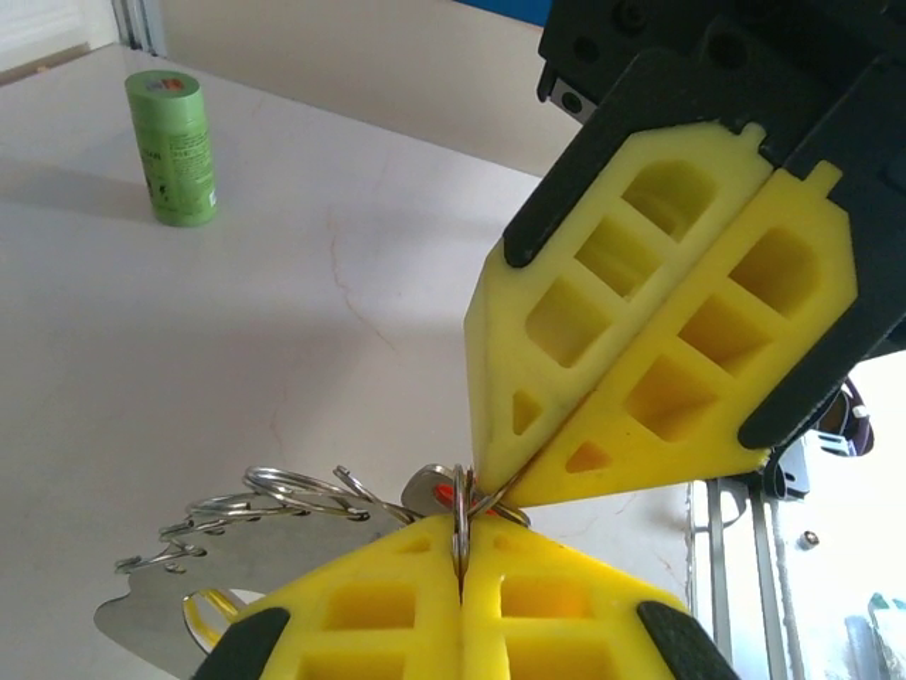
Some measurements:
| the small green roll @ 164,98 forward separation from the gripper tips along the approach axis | 34.3cm |
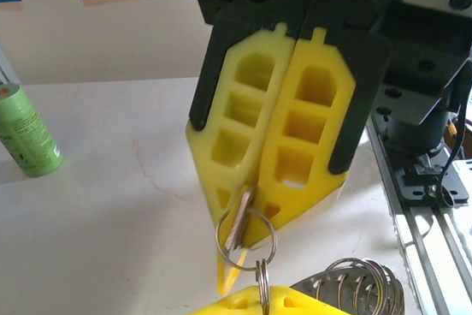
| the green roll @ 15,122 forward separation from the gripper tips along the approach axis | 30.1cm |
